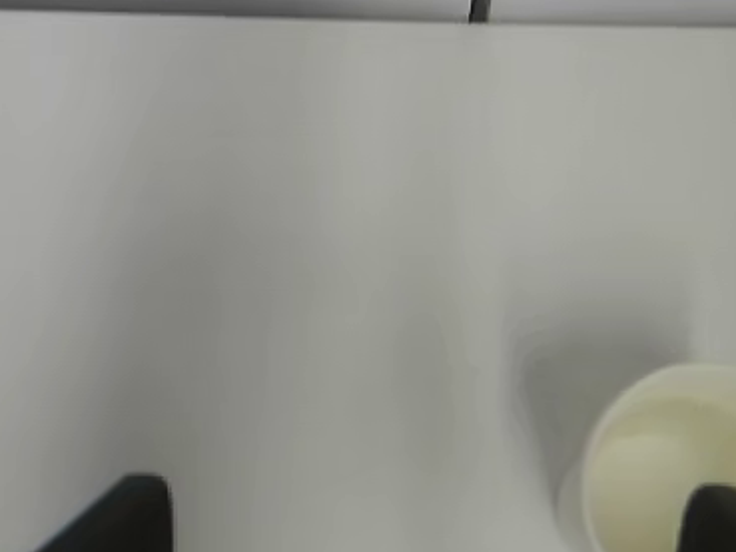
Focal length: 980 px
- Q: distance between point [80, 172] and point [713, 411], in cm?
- 25.5 cm
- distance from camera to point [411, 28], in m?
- 0.420 m
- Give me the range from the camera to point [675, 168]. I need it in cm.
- 39.7 cm
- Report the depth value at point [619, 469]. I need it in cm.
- 35.6 cm
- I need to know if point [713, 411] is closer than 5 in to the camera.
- no
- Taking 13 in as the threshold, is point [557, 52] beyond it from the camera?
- yes
